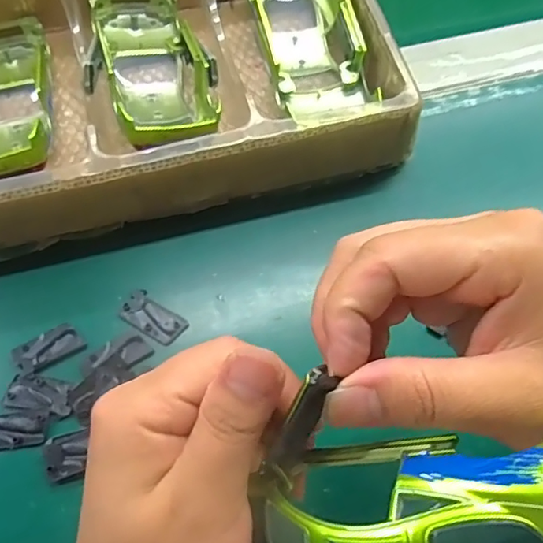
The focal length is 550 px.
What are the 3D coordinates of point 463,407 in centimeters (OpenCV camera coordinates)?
(4.8, 3.4, 14.1)

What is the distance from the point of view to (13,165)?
26.1cm

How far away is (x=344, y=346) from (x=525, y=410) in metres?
0.046

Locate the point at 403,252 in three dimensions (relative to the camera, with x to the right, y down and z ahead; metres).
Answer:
(0.034, -0.005, 0.146)

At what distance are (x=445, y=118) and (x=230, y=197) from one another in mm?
144

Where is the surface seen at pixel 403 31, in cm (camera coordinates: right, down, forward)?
(10.2, -18.6, 43.9)

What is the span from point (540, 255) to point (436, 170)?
19.8 centimetres

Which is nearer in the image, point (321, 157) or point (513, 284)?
point (513, 284)

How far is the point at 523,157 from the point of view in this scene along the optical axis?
1.088 feet

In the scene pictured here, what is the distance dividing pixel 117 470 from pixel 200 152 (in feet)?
0.538

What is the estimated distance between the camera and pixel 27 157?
0.262 metres

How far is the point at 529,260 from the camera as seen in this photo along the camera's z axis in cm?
14.0

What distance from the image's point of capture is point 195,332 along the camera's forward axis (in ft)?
0.925

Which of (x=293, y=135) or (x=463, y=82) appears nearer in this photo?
(x=293, y=135)

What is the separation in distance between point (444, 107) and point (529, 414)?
0.817ft

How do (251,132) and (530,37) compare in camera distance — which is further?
(530,37)

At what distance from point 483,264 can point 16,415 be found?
224mm

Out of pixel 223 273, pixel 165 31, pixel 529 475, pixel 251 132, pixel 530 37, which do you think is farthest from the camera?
pixel 530 37

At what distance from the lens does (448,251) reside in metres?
0.143

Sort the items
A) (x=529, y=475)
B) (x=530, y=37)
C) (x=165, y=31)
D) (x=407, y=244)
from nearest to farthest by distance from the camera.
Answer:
(x=529, y=475), (x=407, y=244), (x=165, y=31), (x=530, y=37)

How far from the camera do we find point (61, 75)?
34.0 cm

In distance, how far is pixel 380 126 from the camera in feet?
0.939

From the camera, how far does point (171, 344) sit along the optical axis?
0.278 metres
